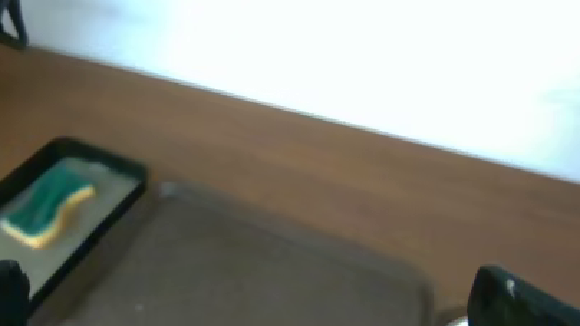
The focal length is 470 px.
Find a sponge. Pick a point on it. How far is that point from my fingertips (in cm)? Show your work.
Where the fingertips would meet: pixel (244, 287), depth ≈ 9.5 cm
Sponge: pixel (35, 223), depth ≈ 62.3 cm
Ahead = object depth - fingertip depth = 62.3 - 9.5 = 52.8 cm
Right of the fingertips ≈ -28.2 cm
Down from the fingertips ≈ 10.9 cm
Straight-line distance = √(ahead² + right² + down²) = √(52.8² + (-28.2)² + 10.9²) = 60.8 cm
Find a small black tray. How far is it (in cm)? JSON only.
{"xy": [63, 147], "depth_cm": 74.2}
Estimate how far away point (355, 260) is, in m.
0.58
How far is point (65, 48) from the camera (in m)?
0.97
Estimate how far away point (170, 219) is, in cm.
63.3
